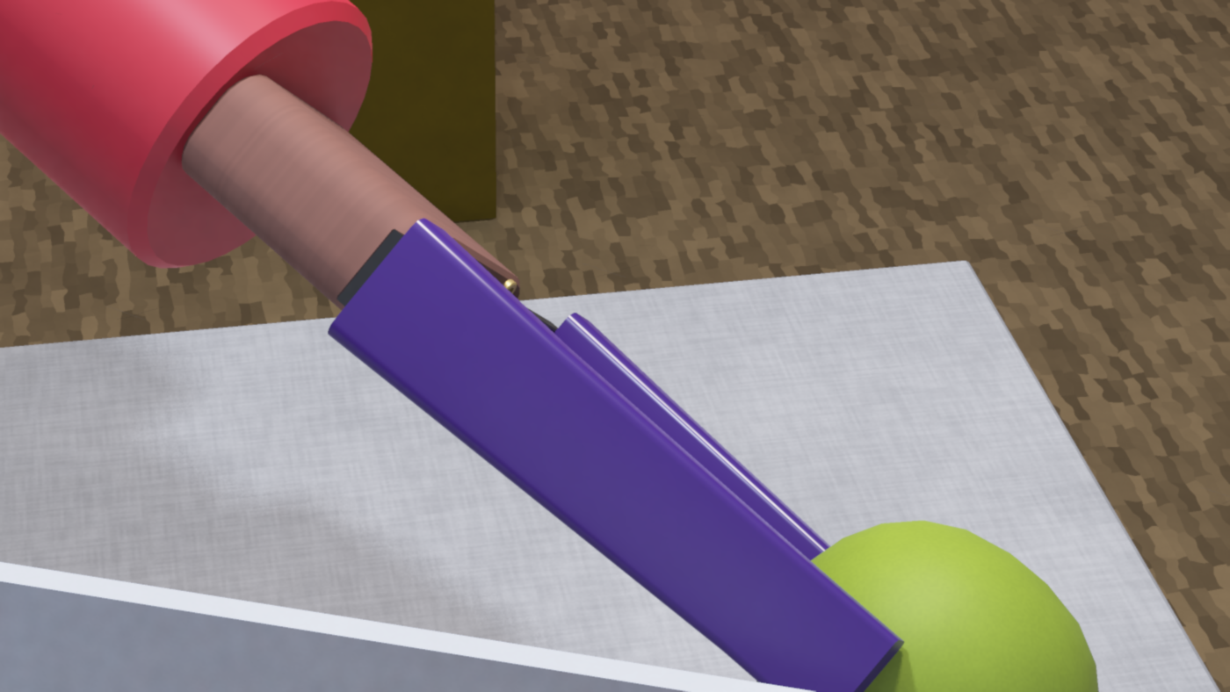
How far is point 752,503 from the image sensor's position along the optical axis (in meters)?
0.613

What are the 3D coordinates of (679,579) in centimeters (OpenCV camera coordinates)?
(1.2, 4.4, 52.3)

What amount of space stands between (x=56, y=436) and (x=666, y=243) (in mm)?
1501

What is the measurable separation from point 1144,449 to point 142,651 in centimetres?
164.7

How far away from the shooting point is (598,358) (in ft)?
2.074

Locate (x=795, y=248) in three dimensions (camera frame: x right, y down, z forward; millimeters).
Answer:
(150, -81, 2327)

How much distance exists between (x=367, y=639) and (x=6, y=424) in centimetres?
38.3

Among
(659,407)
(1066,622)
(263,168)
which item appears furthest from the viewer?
(659,407)

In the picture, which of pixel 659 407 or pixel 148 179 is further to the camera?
pixel 659 407

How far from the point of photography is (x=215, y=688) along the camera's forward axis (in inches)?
20.26

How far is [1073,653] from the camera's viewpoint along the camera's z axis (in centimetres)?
53.7

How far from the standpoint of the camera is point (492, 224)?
2.353 m

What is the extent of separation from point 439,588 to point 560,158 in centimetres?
167.8

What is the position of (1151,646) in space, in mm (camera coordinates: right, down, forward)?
(148, 83, 772)

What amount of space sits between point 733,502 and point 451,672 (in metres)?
0.063

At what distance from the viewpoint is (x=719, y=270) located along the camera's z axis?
2296mm

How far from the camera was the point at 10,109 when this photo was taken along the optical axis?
0.603 m

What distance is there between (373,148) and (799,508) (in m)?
1.508

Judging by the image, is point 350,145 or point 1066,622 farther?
point 350,145

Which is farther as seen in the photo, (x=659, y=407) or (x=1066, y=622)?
(x=659, y=407)

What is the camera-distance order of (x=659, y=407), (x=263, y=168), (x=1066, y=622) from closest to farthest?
1. (x=1066, y=622)
2. (x=263, y=168)
3. (x=659, y=407)

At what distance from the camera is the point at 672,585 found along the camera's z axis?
52.3 cm

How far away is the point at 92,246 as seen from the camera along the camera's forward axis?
231.2 cm
